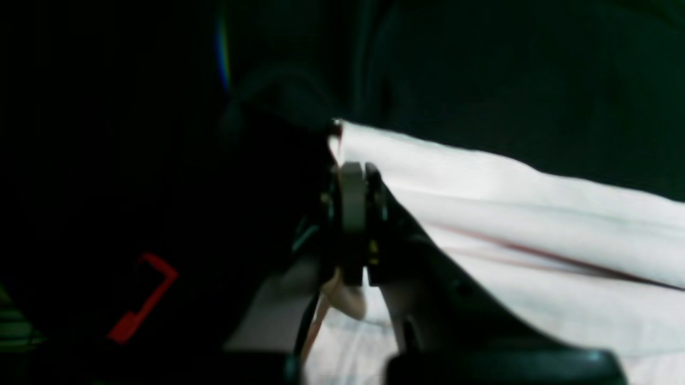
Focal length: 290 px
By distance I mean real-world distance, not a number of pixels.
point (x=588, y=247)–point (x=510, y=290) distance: 2 inches.
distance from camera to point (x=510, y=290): 7 inches.
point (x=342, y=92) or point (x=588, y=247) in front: Point (x=588, y=247).
